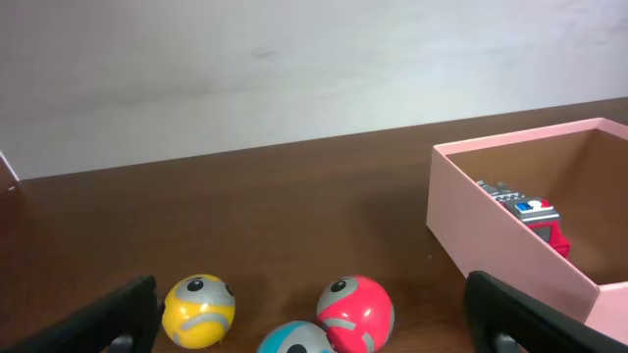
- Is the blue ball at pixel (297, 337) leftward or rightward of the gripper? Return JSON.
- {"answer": "left"}
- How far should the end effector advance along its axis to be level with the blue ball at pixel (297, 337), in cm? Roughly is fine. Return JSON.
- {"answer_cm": 7}
